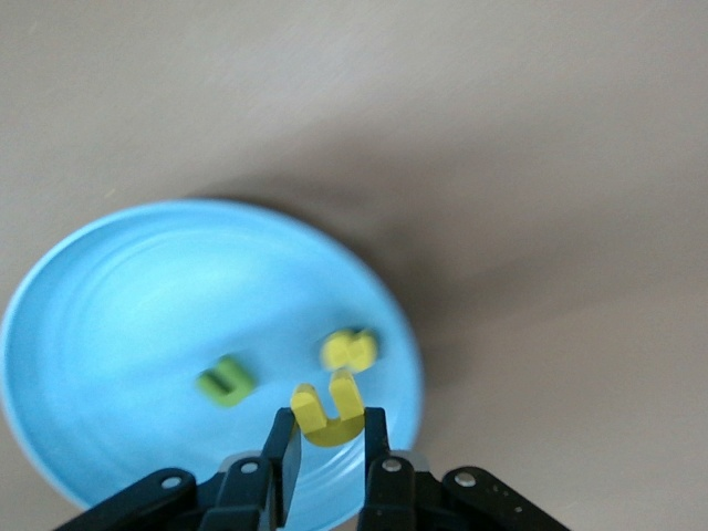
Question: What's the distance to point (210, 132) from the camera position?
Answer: 18.9 cm

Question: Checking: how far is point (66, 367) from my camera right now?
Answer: 21.5 cm

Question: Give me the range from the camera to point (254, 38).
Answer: 17.7 cm

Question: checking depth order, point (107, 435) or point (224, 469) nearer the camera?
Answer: point (224, 469)

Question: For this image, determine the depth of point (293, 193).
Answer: 19.8 cm

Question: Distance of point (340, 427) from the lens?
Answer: 15.0 cm

